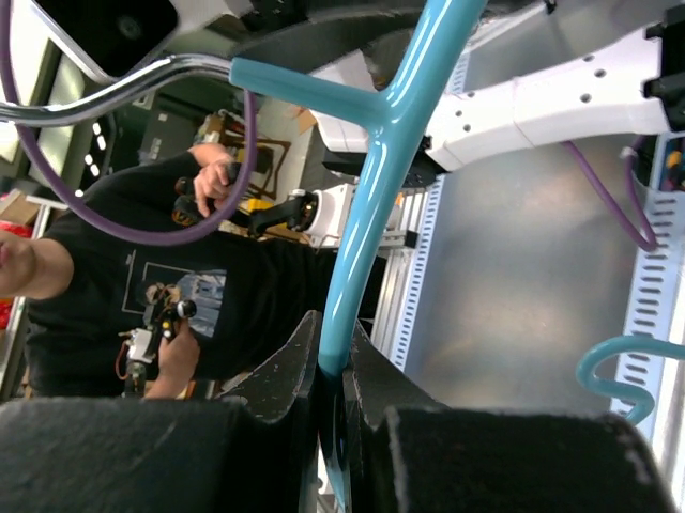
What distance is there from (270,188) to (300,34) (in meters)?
4.240

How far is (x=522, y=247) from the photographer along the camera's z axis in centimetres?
54.6

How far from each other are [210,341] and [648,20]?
0.962 metres

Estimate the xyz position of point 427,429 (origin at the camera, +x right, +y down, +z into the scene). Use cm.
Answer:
(0.7, 1.3, 3.2)

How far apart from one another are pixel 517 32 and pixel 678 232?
42.8 centimetres

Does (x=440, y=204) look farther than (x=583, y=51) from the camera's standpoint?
Yes

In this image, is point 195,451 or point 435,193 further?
point 435,193

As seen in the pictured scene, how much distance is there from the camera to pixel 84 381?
3.002 ft

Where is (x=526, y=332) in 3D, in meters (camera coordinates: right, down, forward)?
(0.224, 0.089, 0.510)

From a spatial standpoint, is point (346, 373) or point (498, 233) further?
point (498, 233)

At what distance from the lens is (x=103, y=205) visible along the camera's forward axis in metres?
0.914

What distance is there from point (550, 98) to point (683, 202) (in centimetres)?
17.4

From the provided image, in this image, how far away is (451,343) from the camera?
62.3 centimetres

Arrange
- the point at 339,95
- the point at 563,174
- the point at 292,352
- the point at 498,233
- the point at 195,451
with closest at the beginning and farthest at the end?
the point at 195,451 → the point at 339,95 → the point at 292,352 → the point at 563,174 → the point at 498,233

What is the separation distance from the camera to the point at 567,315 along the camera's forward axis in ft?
1.531

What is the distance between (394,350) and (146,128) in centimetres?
516.0

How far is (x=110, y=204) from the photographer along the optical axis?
3.026 ft

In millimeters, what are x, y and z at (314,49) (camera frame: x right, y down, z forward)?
(-10, -76, 150)

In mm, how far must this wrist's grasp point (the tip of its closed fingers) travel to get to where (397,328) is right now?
620

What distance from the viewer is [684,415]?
350 millimetres

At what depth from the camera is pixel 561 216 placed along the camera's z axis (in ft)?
1.652

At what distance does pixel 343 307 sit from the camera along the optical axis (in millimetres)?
86

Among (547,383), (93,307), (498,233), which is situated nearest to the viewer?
(547,383)

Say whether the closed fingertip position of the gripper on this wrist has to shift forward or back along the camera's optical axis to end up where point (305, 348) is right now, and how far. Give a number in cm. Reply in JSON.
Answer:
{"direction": "back", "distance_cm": 4.5}

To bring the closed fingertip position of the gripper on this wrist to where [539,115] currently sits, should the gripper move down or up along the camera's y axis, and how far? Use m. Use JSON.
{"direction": "up", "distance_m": 0.140}

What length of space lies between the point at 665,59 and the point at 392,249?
0.563 metres

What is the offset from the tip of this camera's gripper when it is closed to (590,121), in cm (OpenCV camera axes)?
(20.3, -13.2, 18.4)
